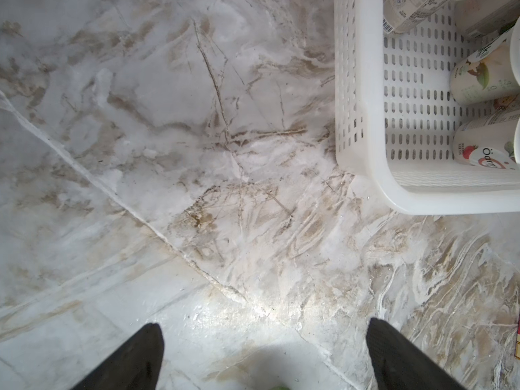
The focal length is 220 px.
In this wrist-cam shot, is the basket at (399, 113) on the left or the right side of the fingers?
right
Looking down the gripper's axis, how far ahead of the tips is the basket (inches)? Just the number.
7.9
Looking through the wrist camera, do I go up or down to face the basket head-on?
up
